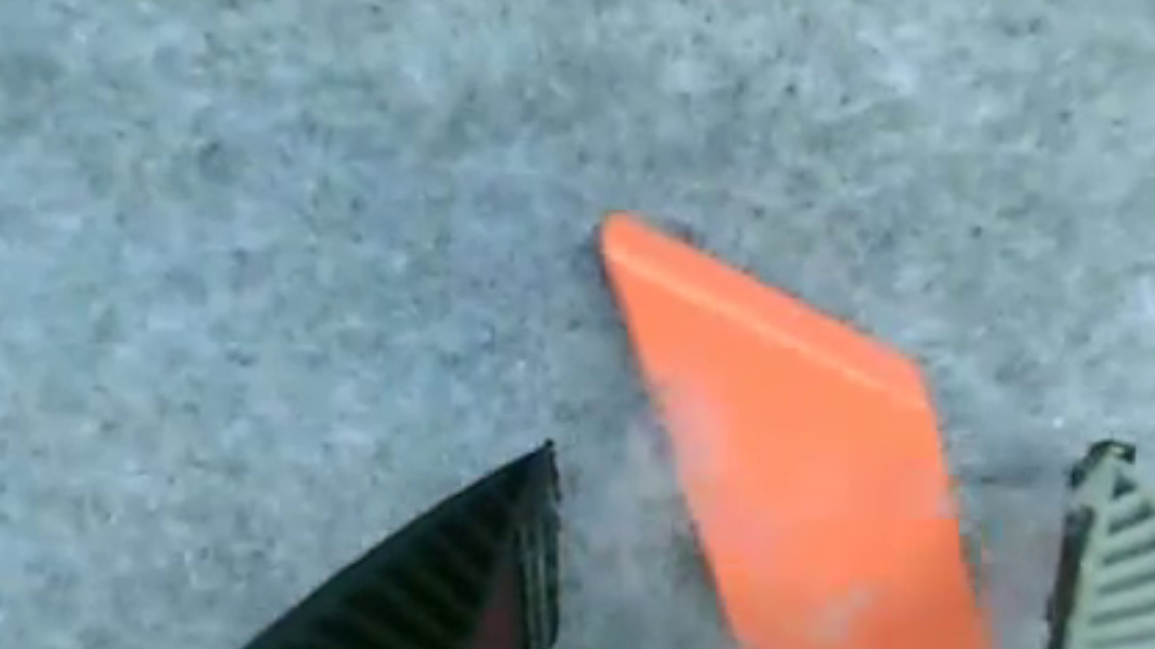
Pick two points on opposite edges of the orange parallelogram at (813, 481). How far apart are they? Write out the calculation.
True span ≈ 2.6 cm
Opposite edges: (695, 523), (940, 438)
Span in the image = √((940 - 695)² + (523 - 438)²) = 259 px
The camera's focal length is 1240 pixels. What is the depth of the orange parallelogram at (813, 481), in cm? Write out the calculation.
Depth = focal length × true span / span in the image = 1240 × 2.6 / 259 = 12.4 cm
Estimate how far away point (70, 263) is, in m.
0.121
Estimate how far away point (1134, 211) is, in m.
0.117
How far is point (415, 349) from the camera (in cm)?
12.5
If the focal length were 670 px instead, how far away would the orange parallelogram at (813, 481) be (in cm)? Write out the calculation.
Depth = focal length × true span / span in the image = 670 × 2.6 / 259 = 6.7 cm
